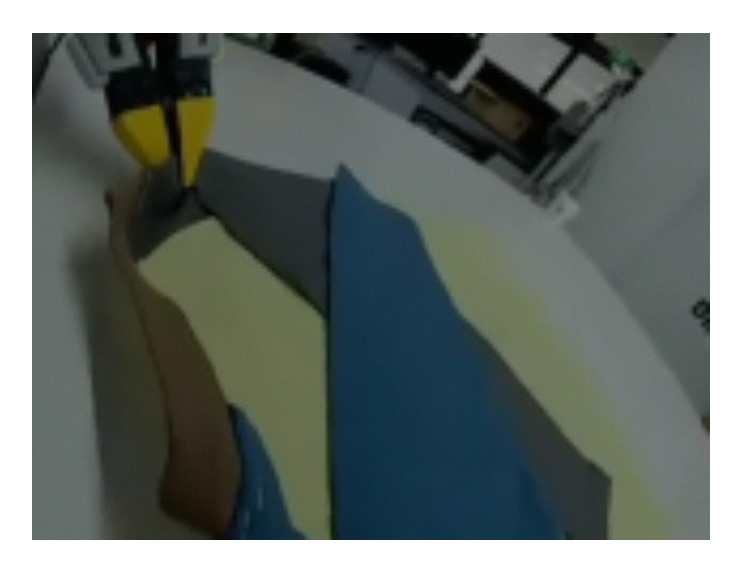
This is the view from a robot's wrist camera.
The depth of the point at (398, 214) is 400 millimeters.
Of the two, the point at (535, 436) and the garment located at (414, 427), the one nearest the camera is the garment located at (414, 427).
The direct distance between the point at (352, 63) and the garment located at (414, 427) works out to 2765 millimeters.
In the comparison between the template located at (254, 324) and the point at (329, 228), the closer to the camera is the template located at (254, 324).
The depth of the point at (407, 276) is 327 millimeters.
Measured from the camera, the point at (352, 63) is 2617 millimeters away.
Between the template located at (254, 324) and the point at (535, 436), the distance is 197 millimeters.
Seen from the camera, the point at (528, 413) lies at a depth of 307 millimeters.
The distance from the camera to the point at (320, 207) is 334 millimeters.
